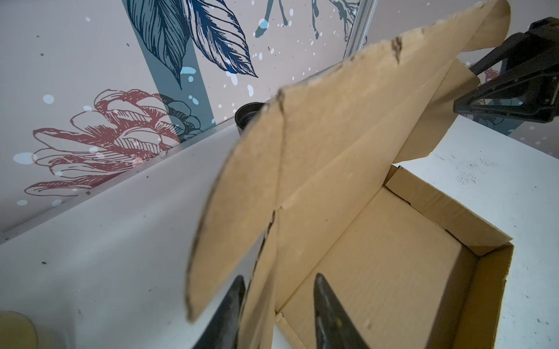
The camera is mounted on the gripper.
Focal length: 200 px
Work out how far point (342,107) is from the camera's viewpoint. around 7.0 centimeters
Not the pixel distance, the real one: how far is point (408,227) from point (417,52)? around 29.5 centimeters
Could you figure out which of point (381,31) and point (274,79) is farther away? point (381,31)
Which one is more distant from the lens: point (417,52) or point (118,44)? point (118,44)
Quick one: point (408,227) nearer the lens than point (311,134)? nope
